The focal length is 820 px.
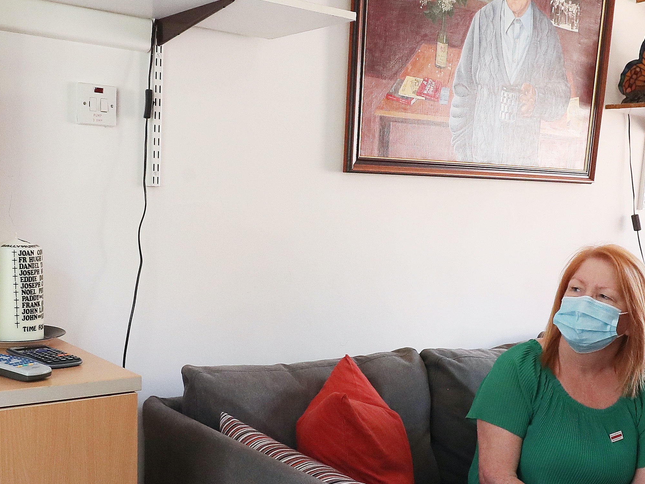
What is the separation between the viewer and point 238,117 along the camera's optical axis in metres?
2.18

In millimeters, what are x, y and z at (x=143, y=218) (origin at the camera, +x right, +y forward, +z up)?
(-432, 2010, 51)

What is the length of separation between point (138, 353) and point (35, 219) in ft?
1.35

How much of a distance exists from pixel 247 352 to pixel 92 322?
0.47 meters

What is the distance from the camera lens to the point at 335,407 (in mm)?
1877

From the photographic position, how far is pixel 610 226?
330cm

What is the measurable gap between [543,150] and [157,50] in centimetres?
150

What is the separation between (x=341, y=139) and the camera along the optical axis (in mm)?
2409

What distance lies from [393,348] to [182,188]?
2.94 feet

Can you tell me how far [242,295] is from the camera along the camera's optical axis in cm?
222

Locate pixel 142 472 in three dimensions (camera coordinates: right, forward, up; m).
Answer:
(-0.44, 1.96, -0.57)

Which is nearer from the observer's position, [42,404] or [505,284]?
[42,404]

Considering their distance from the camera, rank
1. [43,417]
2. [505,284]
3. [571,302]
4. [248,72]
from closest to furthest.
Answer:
[43,417] < [571,302] < [248,72] < [505,284]

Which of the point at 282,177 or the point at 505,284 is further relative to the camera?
the point at 505,284

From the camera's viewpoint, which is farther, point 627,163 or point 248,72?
point 627,163

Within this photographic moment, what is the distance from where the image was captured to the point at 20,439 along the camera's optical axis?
4.22 feet

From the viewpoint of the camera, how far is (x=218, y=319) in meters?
2.17

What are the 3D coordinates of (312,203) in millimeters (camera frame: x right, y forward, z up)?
(-29, 2358, 100)

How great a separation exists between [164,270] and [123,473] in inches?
29.0

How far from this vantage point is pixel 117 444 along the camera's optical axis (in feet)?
4.58

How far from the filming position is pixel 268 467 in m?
1.54

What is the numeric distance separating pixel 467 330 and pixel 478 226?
0.36m

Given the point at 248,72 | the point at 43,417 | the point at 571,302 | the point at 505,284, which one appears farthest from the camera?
the point at 505,284
